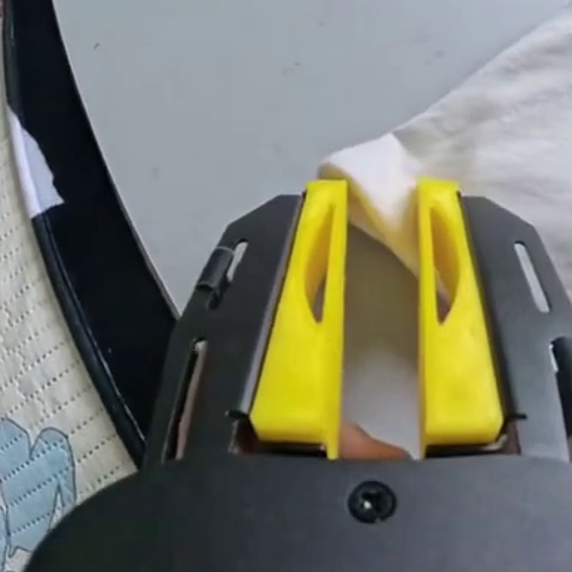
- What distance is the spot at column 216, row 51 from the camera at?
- 46.3 centimetres.
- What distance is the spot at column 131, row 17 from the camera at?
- 51.6 centimetres.
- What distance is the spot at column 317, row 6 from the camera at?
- 46.2 centimetres.
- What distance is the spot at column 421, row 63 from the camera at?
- 39.7 centimetres.
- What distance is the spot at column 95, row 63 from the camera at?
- 50.0 centimetres.
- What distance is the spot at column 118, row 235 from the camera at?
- 42.5 centimetres.
